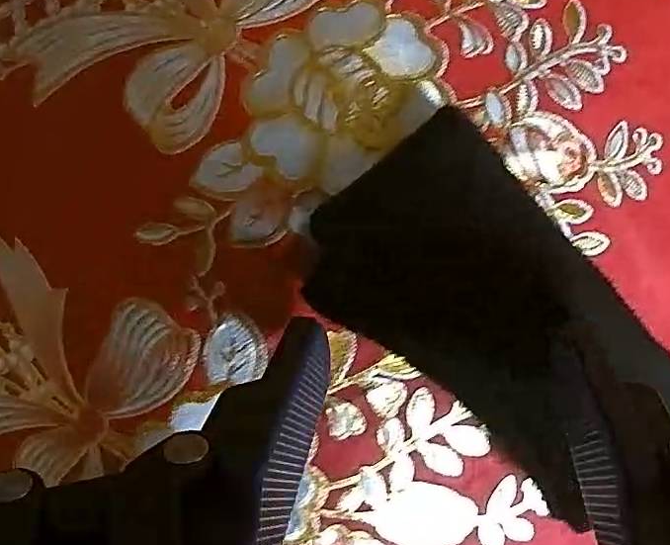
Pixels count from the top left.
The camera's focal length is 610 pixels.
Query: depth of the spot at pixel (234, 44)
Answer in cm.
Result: 14
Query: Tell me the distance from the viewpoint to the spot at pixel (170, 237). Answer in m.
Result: 0.15
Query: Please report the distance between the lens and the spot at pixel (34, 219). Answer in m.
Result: 0.14
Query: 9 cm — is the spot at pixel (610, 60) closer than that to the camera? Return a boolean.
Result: false
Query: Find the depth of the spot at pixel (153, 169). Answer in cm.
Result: 14
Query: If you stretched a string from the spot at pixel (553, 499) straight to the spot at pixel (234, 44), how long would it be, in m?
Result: 0.15
